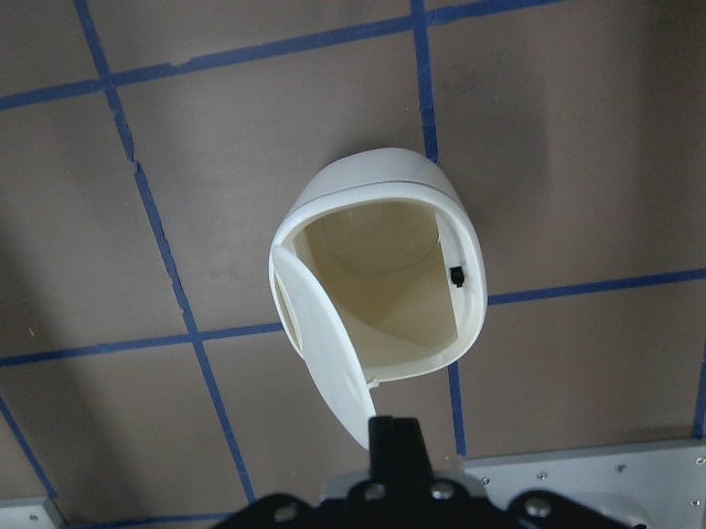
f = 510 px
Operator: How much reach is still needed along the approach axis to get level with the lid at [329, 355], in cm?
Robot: In the gripper's forward direction, the gap from the tips to the lid at [329, 355] measures 8.7 centimetres.
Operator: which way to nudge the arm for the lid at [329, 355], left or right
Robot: To bring the tool in line with the lid at [329, 355], nudge it left.
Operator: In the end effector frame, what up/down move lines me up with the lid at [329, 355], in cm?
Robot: In the end effector frame, the vertical misalignment between the approach axis and the lid at [329, 355] is 0.7 centimetres up.
